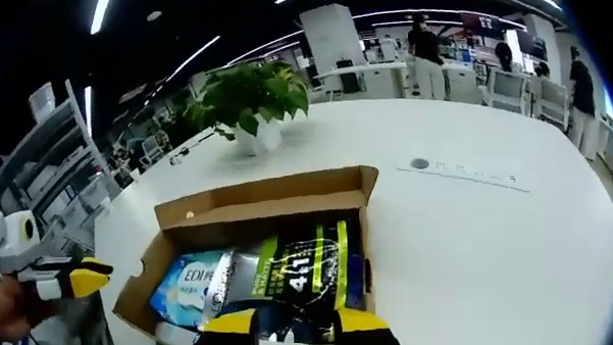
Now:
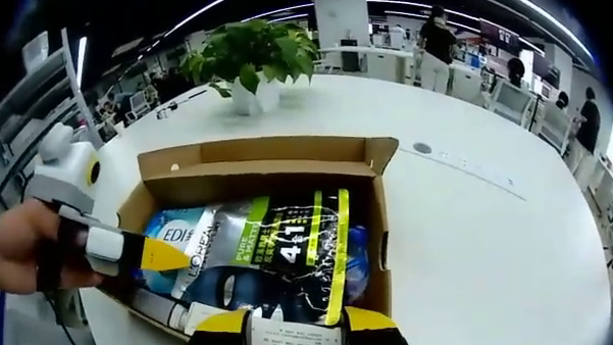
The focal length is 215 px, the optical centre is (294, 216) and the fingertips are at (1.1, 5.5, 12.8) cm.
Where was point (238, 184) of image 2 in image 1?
[246, 227]
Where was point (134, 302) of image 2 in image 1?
[160, 334]
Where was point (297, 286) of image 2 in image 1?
[305, 311]
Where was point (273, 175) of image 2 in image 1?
[274, 217]
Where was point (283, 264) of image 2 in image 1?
[292, 294]
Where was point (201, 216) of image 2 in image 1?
[220, 259]
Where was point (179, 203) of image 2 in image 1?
[196, 247]
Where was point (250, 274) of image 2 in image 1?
[265, 305]
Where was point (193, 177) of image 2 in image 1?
[205, 224]
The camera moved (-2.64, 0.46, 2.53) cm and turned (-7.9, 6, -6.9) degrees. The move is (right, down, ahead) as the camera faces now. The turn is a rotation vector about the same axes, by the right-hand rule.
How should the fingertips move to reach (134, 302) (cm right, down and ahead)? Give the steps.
Match in image 1: (160, 334)
Lens distortion: too large to triangulate
Depth ≈ 18.0 cm
Right of the camera ≈ -18.4 cm
Down from the camera ≈ 9.8 cm
Offset = (right, down, depth) - fingertips = (-18.4, 9.8, 18.0) - (1.1, 5.5, 12.8) = (-19.5, 4.3, 5.2) cm
Between the fingers? no
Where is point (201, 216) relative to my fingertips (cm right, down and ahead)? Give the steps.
Match in image 1: (220, 259)
Lens distortion: small
Without the rotation = (220, 259) rotated by (7.9, -6, 6.9) degrees = (192, 219)
Shift in x = 192 - 201 = -9 px, too small to triangulate
Depth ≈ 23.2 cm
Right of the camera ≈ -10.8 cm
Down from the camera ≈ 0.0 cm
Offset = (right, down, depth) - fingertips = (-10.8, 0.0, 23.2) - (1.1, 5.5, 12.8) = (-11.9, -5.5, 10.4) cm
Between the fingers? no
